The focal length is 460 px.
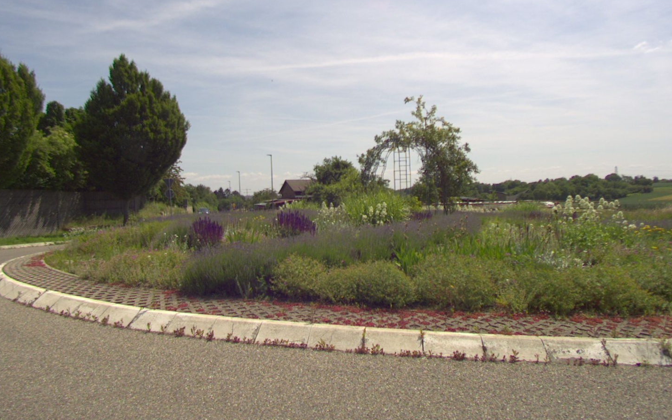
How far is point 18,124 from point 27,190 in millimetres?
10022

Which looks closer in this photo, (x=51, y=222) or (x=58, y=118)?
(x=51, y=222)

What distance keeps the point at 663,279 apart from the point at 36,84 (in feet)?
85.6

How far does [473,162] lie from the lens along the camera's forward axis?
49.6 feet

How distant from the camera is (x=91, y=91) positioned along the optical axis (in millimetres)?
27584

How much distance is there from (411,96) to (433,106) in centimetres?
139

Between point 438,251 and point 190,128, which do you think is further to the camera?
point 190,128

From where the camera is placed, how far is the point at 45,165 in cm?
2934

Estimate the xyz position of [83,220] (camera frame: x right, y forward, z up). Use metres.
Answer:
(-18.75, 33.29, -0.75)

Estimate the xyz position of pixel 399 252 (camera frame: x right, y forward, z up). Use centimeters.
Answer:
(87, 653, -57)

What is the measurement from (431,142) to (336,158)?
174ft

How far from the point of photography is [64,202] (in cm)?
3216

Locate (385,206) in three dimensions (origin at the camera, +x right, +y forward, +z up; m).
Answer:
(1.08, 10.35, 0.08)

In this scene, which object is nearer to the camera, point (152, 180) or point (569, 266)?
point (569, 266)

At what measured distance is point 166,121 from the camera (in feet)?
93.9

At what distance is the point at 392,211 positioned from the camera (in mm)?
10004

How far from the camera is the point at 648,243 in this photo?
7198 mm

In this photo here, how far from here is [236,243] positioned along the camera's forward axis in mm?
7166

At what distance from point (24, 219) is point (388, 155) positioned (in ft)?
82.8

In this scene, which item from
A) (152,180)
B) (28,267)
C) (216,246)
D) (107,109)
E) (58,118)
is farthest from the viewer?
(58,118)

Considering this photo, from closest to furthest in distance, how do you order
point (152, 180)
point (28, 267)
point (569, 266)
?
1. point (569, 266)
2. point (28, 267)
3. point (152, 180)

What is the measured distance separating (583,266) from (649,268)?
0.82 meters

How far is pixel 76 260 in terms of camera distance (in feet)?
32.2
